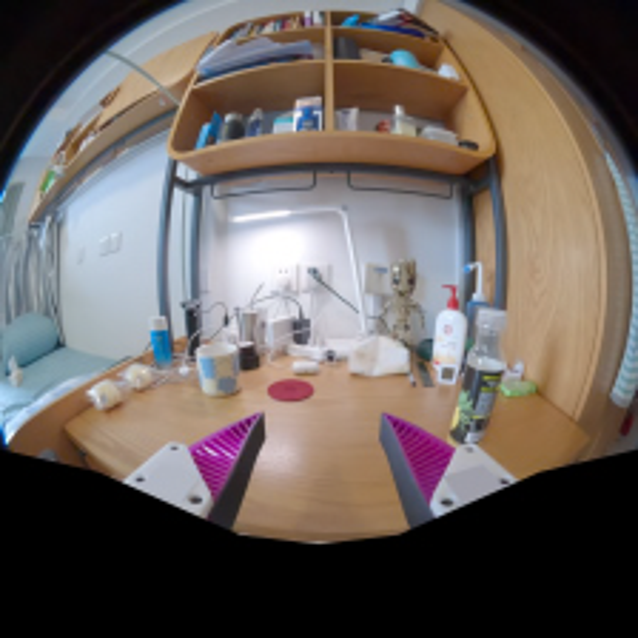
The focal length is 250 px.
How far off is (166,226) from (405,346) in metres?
0.695

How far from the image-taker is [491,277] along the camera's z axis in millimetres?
566

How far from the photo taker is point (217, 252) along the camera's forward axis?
0.740 metres

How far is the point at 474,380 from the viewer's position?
24.9 centimetres

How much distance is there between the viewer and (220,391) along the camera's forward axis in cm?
41.3

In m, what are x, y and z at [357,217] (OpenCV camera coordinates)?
(0.110, -0.297, 0.696)

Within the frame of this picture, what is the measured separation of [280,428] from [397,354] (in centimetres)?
29.7

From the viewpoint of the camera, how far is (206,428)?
1.047 feet

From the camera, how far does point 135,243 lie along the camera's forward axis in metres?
0.752

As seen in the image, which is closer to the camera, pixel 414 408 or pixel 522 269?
pixel 414 408

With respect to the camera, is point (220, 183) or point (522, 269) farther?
point (220, 183)

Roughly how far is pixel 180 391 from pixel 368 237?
63.6 cm

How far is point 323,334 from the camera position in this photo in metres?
0.760

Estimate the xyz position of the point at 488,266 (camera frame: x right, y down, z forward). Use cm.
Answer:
(47.9, -14.6, 58.0)

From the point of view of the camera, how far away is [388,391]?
454 mm

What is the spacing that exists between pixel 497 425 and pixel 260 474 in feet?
1.157

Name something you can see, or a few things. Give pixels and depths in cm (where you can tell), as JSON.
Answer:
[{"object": "crumpled white cloth", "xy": [371, 354], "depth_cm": 53.0}, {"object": "wooden shelf", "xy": [320, 149], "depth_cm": 47.9}, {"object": "metal cup", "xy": [217, 368], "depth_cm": 40.4}, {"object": "wooden side panel", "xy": [542, 229]}, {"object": "small round red disc", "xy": [294, 394], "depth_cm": 44.1}, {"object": "red cap", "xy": [451, 300], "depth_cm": 49.9}]

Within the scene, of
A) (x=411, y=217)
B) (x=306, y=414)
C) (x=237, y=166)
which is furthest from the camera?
(x=411, y=217)
